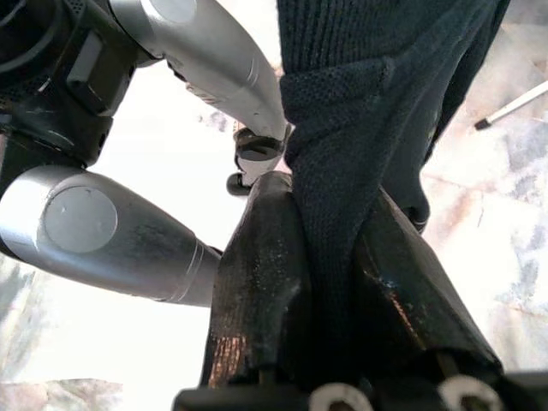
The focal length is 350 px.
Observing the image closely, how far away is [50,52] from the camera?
26.0 centimetres

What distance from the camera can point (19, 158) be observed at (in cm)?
26.1

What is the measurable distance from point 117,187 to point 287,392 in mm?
261

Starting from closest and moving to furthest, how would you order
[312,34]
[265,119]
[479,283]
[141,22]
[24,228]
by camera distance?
[312,34]
[24,228]
[141,22]
[265,119]
[479,283]

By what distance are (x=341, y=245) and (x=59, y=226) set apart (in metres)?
0.253

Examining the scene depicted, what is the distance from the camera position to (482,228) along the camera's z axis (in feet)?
2.893

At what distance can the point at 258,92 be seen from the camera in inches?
17.68

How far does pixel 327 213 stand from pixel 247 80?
0.394m

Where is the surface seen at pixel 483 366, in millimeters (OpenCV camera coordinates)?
(41, 32, 68)

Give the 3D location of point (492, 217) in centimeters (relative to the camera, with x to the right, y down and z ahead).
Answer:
(55.9, 4.3, 88.8)

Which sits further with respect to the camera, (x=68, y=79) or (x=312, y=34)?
(x=68, y=79)

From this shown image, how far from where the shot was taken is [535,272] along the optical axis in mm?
840

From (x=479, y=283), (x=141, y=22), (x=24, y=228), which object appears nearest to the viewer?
(x=24, y=228)

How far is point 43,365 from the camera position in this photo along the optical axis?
837 mm

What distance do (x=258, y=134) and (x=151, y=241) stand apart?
11.46 inches

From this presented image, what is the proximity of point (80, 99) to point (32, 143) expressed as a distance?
1.99 inches

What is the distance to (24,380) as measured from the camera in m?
0.829

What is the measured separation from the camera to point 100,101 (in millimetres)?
291

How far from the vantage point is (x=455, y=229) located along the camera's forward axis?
0.885 metres

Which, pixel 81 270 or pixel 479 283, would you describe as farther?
pixel 479 283

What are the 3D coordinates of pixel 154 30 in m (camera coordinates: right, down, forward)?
(-0.115, -0.163, 0.328)

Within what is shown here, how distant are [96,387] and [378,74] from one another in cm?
98.5

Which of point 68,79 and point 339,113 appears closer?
point 339,113
